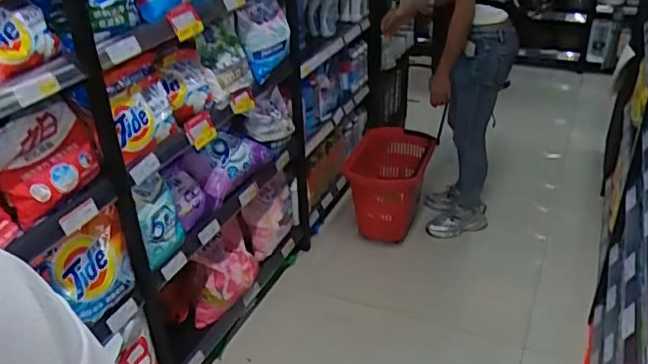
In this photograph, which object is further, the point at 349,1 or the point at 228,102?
the point at 349,1

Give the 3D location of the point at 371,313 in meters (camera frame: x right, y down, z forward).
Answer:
(0.180, 0.500, 2.193)

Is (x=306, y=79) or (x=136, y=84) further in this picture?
(x=306, y=79)

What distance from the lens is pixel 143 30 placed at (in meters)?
1.322

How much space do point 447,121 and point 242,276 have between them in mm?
964

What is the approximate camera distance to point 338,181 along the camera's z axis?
237.1cm

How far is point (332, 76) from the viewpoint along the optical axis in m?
2.475

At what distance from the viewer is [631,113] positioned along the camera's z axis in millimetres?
2427

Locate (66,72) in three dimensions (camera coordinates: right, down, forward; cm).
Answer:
(-53.5, -22.7, 119.8)

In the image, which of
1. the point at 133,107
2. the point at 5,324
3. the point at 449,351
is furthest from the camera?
the point at 449,351

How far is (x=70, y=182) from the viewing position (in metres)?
1.245

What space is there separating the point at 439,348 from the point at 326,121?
3.145 feet

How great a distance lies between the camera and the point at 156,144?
144.0 centimetres

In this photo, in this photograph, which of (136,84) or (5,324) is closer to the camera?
(5,324)

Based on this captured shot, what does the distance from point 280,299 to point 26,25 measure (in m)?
1.405

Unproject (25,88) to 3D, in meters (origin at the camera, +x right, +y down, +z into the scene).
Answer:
(-0.547, -0.171, 1.058)

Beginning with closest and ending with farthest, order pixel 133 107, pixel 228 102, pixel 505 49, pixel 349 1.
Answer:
pixel 133 107 < pixel 228 102 < pixel 505 49 < pixel 349 1

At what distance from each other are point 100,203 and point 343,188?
1.212 meters

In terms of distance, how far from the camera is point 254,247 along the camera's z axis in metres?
2.093

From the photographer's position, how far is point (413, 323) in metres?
2.141

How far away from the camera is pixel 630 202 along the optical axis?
1.688 metres

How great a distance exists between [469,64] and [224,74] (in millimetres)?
858

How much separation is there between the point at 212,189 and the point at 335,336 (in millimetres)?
773
